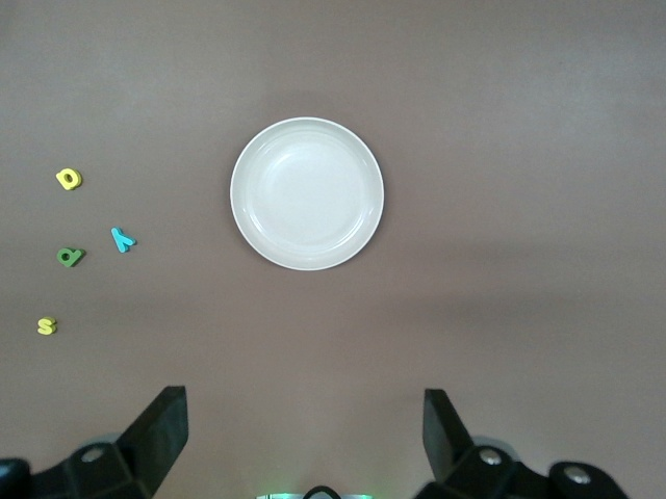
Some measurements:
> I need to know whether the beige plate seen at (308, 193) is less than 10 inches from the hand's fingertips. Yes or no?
no
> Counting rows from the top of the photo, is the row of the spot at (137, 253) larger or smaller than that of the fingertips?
smaller
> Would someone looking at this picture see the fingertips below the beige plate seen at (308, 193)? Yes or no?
yes
